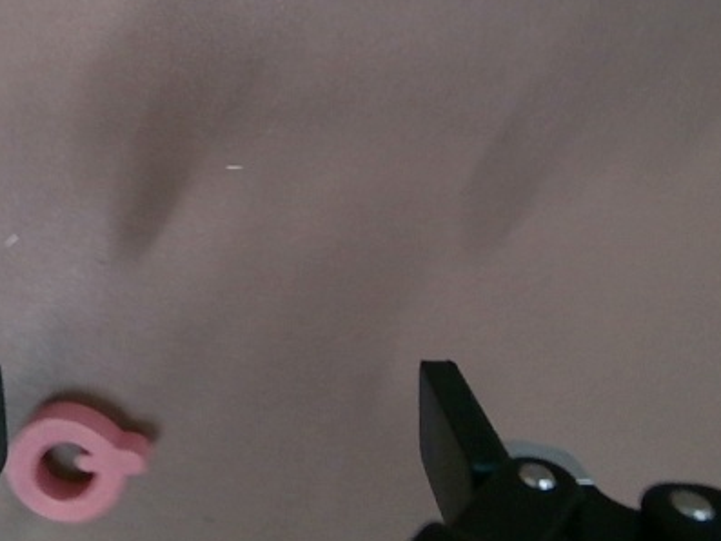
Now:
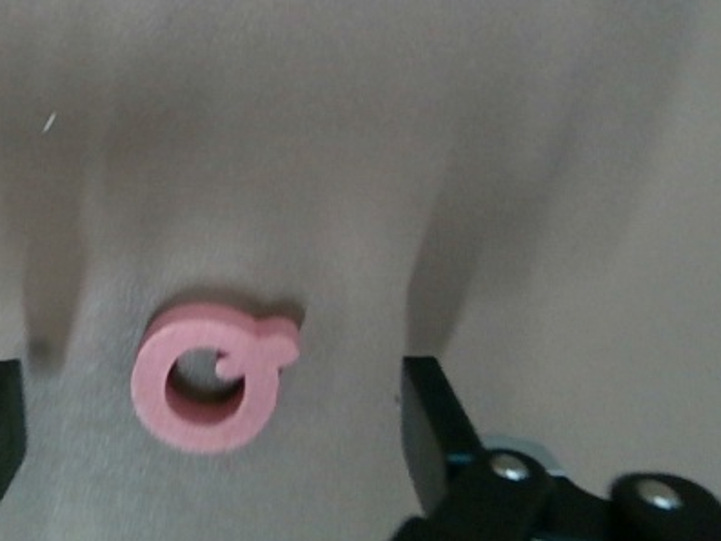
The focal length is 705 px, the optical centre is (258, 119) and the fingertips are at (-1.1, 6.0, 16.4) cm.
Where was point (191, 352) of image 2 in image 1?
[64, 444]
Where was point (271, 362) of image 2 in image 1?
[121, 468]
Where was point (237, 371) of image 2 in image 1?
[93, 467]
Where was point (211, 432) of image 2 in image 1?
[61, 506]
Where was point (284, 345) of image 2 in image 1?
[133, 458]
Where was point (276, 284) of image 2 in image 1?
[144, 409]
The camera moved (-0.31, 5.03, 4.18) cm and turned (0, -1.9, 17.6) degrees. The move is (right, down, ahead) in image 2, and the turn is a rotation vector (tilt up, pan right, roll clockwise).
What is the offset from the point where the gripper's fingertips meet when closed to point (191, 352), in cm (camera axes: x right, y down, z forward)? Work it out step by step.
Match in image 1: (64, 444)
Lens distortion: small
With the camera's turn undone = (64, 444) rotated by (0, 1.9, -17.6) degrees = (195, 482)
Parallax in y = 482 - 352 = 130 px
Pixels from centre = 482 - 119 = 363 px
Depth = (focal length · move down - pixels from centre · move ahead) / parallax = (705 · 5.03 - 363 · 4.18) / 130 = (3546.15 - 1517.34) / 130 = 2028.81 / 130 = 15.6 cm
Right of the camera = (x - centre x) · depth / focal length = (191 - 258) · 15.6 / 705 = -1.5 cm
Down from the camera = (y - centre y) · depth / focal length = (352 - 119) · 15.6 / 705 = 5.2 cm
Offset = (right, down, depth) - fingertips = (-1.5, 5.2, 15.6) - (-1.1, 6.0, 16.4) = (-0.4, -0.8, -0.8) cm
If I closed now, would that point be between the fingertips? yes
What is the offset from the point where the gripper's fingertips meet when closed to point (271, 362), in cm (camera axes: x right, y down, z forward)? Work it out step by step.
Match in image 1: (121, 468)
Lens distortion: small
With the camera's turn undone = (121, 468) rotated by (0, 1.9, -17.6) degrees = (256, 488)
Parallax in y = 488 - 362 = 126 px
Pixels from centre = 488 - 119 = 369 px
Depth = (focal length · move down - pixels from centre · move ahead) / parallax = (705 · 5.03 - 369 · 4.18) / 126 = (3546.15 - 1542.42) / 126 = 2003.73 / 126 = 15.9 cm
Right of the camera = (x - centre x) · depth / focal length = (271 - 258) · 15.9 / 705 = 0.3 cm
Down from the camera = (y - centre y) · depth / focal length = (362 - 119) · 15.9 / 705 = 5.5 cm
Offset = (right, down, depth) - fingertips = (0.3, 5.5, 15.9) - (-1.1, 6.0, 16.4) = (1.4, -0.5, -0.5) cm
If I closed now, would that point be between the fingertips? yes
